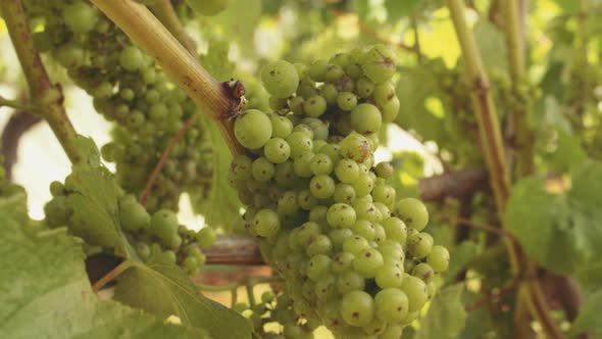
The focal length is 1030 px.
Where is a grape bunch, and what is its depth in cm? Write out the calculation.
Position in the image: (138, 229)
Opposite edges: (50, 200), (203, 255)
Apparent span = √((203 − 50)² + (255 − 200)²) = 163 px
Physical span ≈ 6.4 cm
Depth = focal length × physical span / apparent span = 1030 × 6.4 / 163 = 40.4 cm
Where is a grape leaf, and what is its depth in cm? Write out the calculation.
Position in the image: (95, 201)
Opposite edges: (79, 138), (119, 253)
Apparent span = √((119 − 79)² + (253 − 138)²) = 122 px
Physical span ≈ 4.6 cm
Depth = focal length × physical span / apparent span = 1030 × 4.6 / 122 = 38.8 cm
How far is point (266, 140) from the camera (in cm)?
35.5
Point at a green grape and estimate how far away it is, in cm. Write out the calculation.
Position in the image: (379, 63)
Opposite edges: (372, 81), (385, 45)
Apparent span = √((385 − 372)² + (81 − 45)²) = 38 px
Physical span ≈ 1.4 cm
Depth = focal length × physical span / apparent span = 1030 × 1.4 / 38 = 37.9 cm
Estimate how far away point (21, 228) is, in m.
0.357
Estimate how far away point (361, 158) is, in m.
0.357
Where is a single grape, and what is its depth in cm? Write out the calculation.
Position in the image: (252, 129)
Opposite edges: (249, 109), (255, 147)
Apparent span = √((255 − 249)² + (147 − 109)²) = 38 px
Physical span ≈ 1.3 cm
Depth = focal length × physical span / apparent span = 1030 × 1.3 / 38 = 35.2 cm
